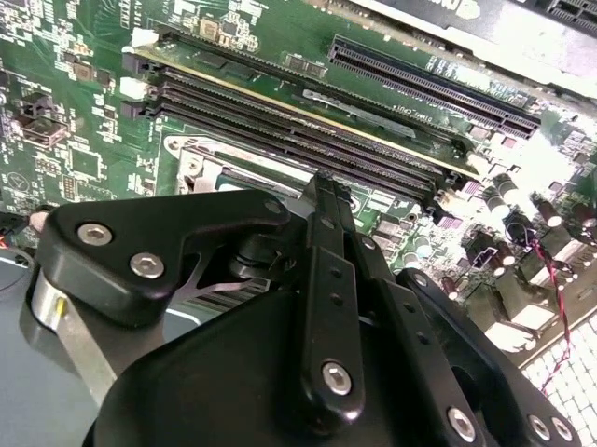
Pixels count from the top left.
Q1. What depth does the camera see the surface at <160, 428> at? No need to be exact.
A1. 5 centimeters or so.

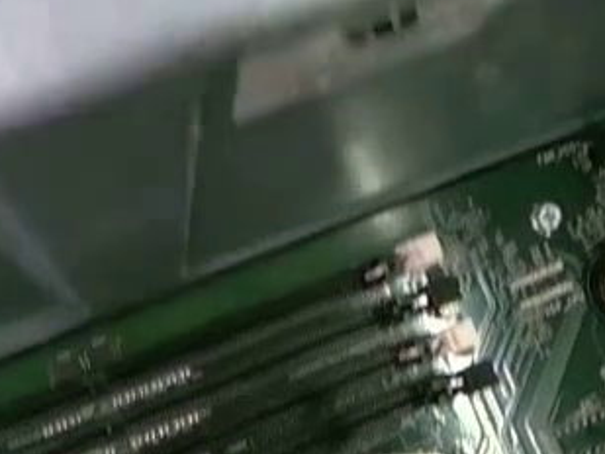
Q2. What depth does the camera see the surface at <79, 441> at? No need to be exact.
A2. 17 centimeters or so.

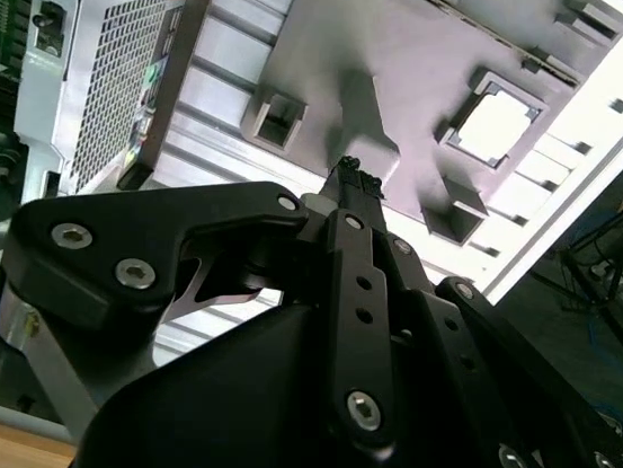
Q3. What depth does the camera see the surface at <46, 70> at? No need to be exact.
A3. 18 centimeters or so.

